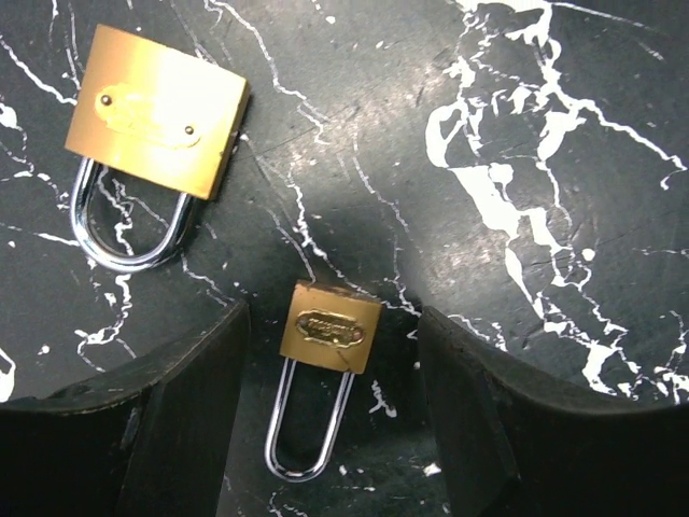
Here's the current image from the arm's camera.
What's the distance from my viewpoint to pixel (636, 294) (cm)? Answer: Estimated at 15.1 centimetres.
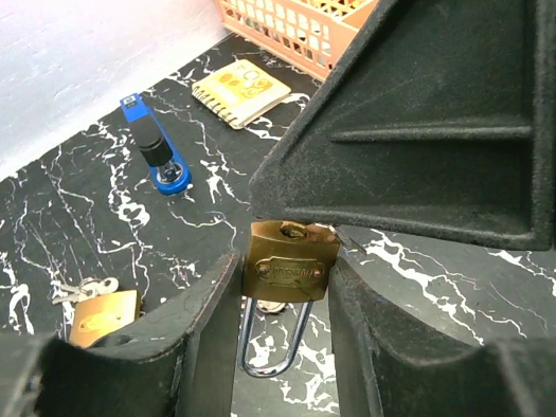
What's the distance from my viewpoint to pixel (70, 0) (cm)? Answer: Estimated at 47.0 centimetres.
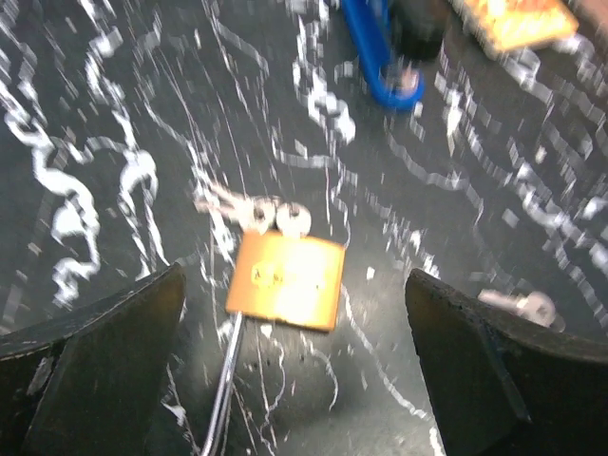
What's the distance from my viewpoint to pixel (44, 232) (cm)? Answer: Estimated at 20.3 centimetres.
